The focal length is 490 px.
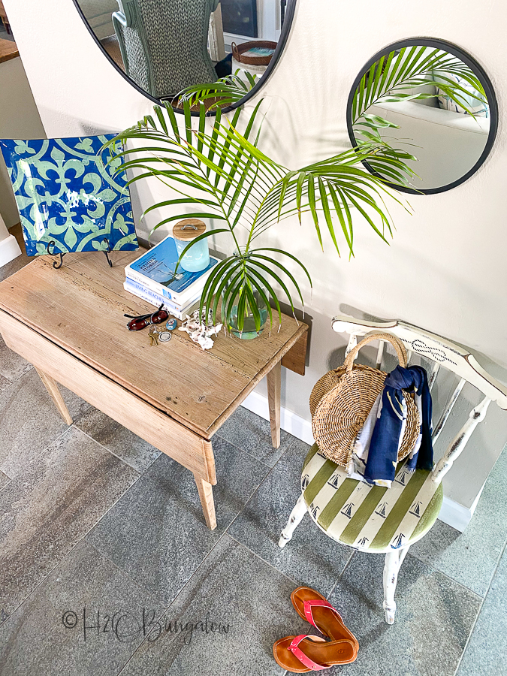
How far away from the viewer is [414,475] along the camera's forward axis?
1449 mm

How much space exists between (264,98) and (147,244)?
0.90 metres

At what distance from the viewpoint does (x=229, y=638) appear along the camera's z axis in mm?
1547

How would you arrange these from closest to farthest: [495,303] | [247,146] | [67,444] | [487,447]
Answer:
[247,146] < [495,303] < [487,447] < [67,444]

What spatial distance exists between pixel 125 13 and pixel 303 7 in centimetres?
55

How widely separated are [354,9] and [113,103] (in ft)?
2.90

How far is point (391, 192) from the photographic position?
1.19 m

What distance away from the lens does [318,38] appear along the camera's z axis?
108 centimetres

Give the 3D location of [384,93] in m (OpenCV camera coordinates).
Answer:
(0.28, -0.52, 1.06)

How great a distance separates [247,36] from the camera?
1.14 m

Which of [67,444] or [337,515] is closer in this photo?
[337,515]

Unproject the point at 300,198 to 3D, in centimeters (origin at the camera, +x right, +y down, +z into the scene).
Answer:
(9, -26, 94)

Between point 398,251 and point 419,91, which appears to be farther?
point 398,251

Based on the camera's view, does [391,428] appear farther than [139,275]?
No

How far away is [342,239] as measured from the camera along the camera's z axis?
4.49ft

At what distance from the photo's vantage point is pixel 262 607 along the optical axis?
1605mm

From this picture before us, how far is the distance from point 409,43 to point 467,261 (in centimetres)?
49

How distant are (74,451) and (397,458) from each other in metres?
1.30

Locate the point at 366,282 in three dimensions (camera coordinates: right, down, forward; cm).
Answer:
(33, -16, 142)

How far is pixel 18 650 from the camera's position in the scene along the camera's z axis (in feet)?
5.04

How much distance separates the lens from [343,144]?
3.92ft

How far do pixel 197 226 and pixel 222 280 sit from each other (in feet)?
0.89

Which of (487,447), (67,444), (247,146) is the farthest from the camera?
(67,444)
